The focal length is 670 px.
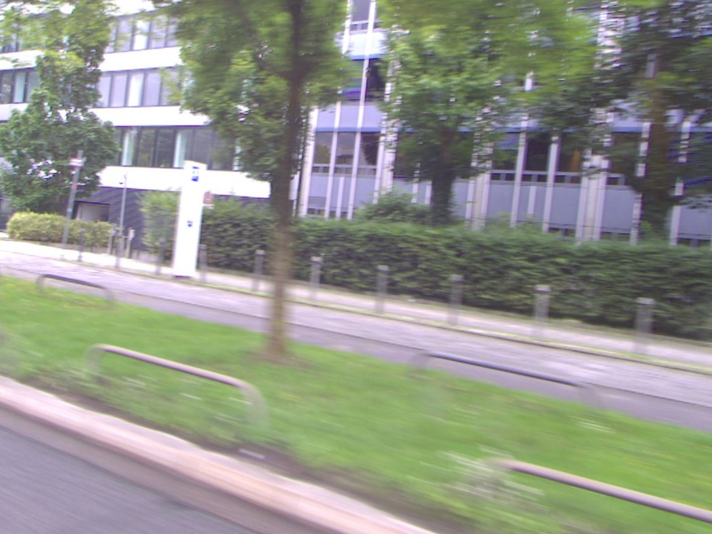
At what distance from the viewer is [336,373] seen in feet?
22.5

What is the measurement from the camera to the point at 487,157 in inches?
850

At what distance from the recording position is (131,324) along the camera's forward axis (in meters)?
8.74

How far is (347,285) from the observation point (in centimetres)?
1941

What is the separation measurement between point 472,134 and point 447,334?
12.5 m

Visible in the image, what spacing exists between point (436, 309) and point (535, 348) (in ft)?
20.7

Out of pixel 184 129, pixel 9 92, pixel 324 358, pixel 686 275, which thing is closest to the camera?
pixel 324 358

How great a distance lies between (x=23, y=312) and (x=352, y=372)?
4839 mm

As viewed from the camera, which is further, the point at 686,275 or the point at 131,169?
the point at 131,169

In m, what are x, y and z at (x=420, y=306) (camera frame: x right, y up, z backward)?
(1.60, -0.98, -17.16)

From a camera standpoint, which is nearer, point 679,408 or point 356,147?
point 679,408

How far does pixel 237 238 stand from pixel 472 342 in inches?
469

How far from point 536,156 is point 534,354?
56.1 ft

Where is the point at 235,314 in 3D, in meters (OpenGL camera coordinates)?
(-1.98, -0.76, -10.81)

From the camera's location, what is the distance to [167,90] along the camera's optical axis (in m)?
22.6

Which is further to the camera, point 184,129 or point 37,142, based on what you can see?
point 184,129

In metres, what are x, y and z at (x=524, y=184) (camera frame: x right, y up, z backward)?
(6.30, 3.02, -25.79)

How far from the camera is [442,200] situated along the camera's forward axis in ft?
67.3

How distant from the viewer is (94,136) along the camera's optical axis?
29.5 m

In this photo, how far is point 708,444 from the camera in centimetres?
590

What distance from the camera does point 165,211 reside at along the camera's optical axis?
74.3 ft

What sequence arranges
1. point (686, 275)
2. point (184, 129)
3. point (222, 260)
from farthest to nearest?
point (184, 129) > point (222, 260) > point (686, 275)

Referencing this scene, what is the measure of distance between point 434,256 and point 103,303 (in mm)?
9882
